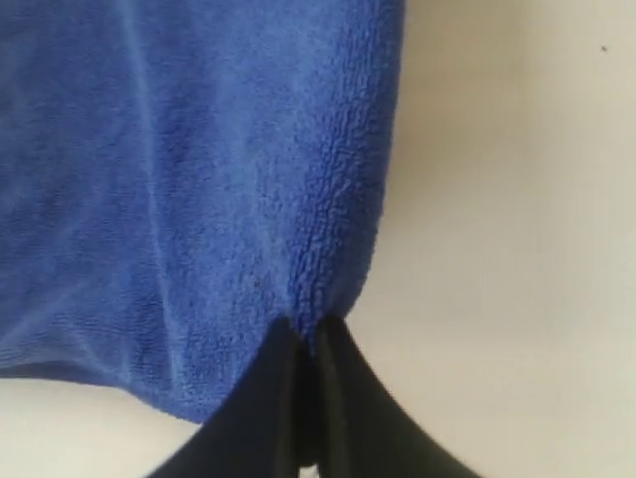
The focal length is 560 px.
Compute the depth of the spot at pixel (456, 133) in camera coordinates. The depth is 8.1 inches.
How far into the scene is the spot at pixel (567, 437), counting from the camera? It's about 7.6 inches away.
Distance of the spot at pixel (80, 327) from the lens? Around 8.6 inches.
Tell me the distance between the camera and the spot at pixel (50, 138). Around 9.3 inches.
How much farther into the scene does the spot at pixel (0, 191) lie than the spot at pixel (542, 231)? Around 1.5 inches, I think.
